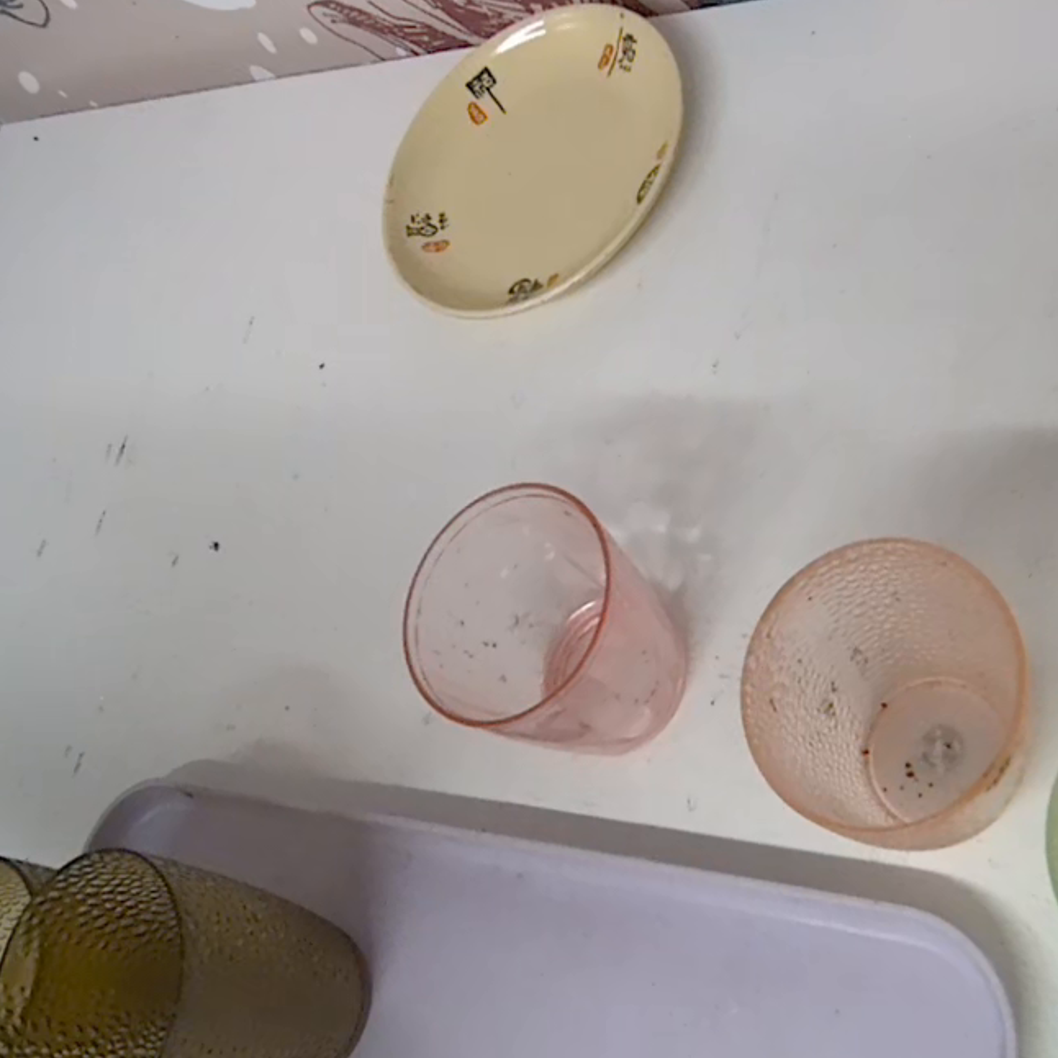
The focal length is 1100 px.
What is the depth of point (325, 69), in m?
0.619
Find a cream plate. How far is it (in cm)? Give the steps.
Location: (546, 138)
Edge pixels: (426, 301), (644, 18)
Span in the image = sqrt((644 - 426)**2 + (301 - 18)**2) = 357 px
Physical span ~ 15.1 cm
Depth = focal length * physical span / span in the image = 1100 * 15.1 / 357 = 46.5 cm
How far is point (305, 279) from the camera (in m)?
0.546
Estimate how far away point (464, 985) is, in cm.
38.5
